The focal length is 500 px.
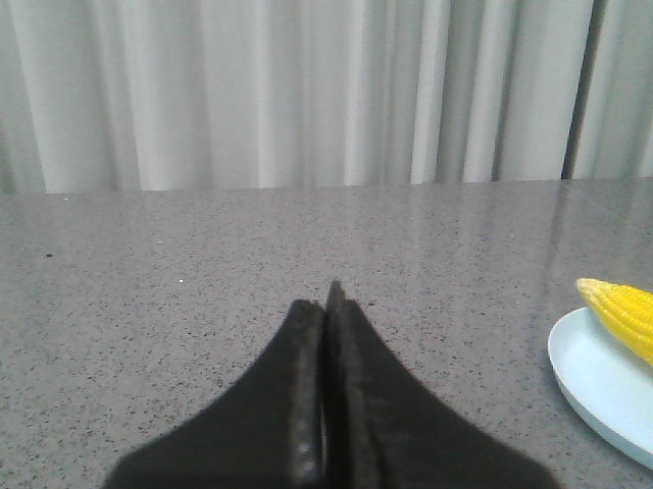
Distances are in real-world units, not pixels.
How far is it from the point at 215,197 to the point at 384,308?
0.371 m

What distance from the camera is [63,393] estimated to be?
35.4 cm

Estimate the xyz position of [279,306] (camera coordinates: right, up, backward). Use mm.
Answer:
(-44, -77, -459)

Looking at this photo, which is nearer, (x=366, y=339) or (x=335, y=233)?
(x=366, y=339)

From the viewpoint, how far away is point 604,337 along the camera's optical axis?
1.333 feet

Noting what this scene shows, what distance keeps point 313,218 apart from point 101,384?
348 millimetres

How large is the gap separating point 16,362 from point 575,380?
1.364 ft

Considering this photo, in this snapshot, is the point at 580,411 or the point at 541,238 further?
the point at 541,238

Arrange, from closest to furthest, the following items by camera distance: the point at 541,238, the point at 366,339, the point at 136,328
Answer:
the point at 366,339 < the point at 136,328 < the point at 541,238

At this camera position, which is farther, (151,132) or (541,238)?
(151,132)

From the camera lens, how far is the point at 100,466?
0.297 m

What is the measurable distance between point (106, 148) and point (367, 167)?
39.2 cm

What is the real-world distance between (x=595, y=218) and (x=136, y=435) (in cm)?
59.1

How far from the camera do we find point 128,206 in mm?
698

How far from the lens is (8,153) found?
740 millimetres

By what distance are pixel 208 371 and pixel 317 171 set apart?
461mm

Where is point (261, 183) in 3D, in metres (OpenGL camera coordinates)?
(-0.102, 0.059, -0.777)

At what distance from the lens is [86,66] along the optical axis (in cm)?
69.5

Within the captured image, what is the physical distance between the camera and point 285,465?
59 millimetres

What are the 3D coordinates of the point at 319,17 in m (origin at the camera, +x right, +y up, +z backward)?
(-0.011, 0.285, -0.700)

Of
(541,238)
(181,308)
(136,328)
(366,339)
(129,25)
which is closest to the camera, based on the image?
(366,339)

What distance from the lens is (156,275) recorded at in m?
0.512

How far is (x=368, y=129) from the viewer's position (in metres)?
0.760
